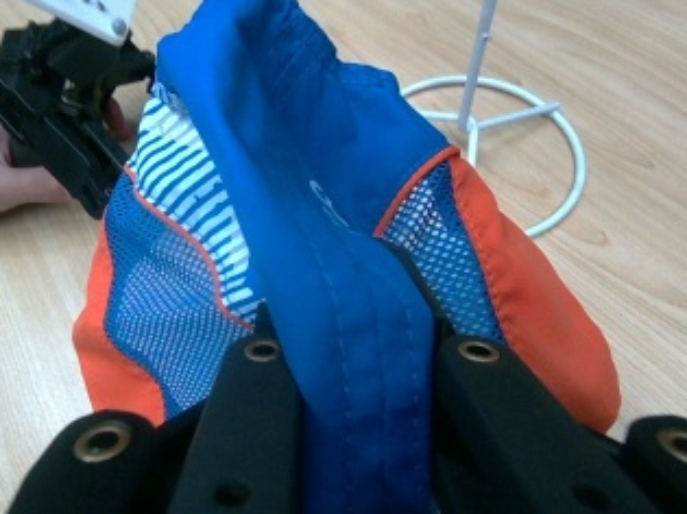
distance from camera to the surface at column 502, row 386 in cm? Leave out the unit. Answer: 6.9
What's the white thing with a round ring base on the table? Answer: It looks like a white wire stand with a circular base and an upright post.
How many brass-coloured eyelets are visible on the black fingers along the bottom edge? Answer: Four
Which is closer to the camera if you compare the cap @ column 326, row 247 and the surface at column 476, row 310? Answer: cap @ column 326, row 247
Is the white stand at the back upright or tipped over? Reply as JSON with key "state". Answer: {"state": "upright"}
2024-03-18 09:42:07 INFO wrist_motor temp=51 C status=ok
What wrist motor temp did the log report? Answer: 51 C
